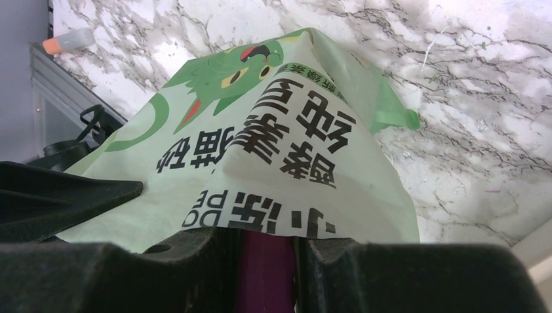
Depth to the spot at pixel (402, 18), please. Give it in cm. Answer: 25.2 cm
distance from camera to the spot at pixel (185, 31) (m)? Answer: 0.365 m
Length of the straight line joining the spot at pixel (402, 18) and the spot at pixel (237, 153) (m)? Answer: 0.225 m
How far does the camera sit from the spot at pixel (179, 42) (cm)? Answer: 37.5 cm
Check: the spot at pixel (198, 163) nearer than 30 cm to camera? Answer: yes
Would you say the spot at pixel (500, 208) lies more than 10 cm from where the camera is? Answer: yes
